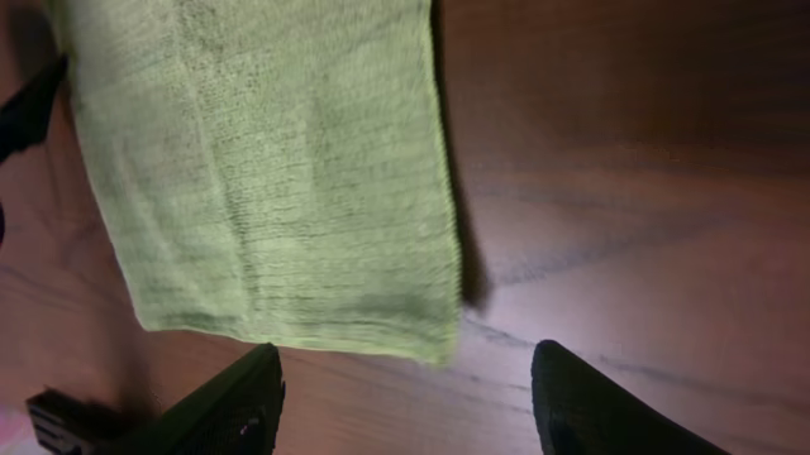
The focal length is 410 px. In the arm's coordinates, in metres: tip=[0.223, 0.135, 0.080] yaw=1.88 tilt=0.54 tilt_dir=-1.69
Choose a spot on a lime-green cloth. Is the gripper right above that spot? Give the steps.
Lime-green cloth: at (257, 106)
Spot straight below the gripper: (507, 266)
Offset right in the image ~ -0.142 m
Offset up in the image ~ 0.069 m
Image right, in the arm's axes = (cos(yaw), sin(yaw)) = (cos(1.88), sin(1.88)) = (-0.304, 0.953)
Image up, in the arm's axes = (-sin(yaw), cos(yaw)) = (-0.953, -0.304)
Move = offset right * image right + offset up * image up = -0.142 * (-0.304, 0.953) + 0.069 * (-0.953, -0.304) = (-0.023, -0.156) m
New position = tip + move = (0.223, 0.135) + (-0.023, -0.156) = (0.200, -0.021) m
Distance to move = sqrt((-0.023)**2 + (-0.156)**2) = 0.158 m
Lined up (within 0.02 m)? 0.158 >= 0.02, so no
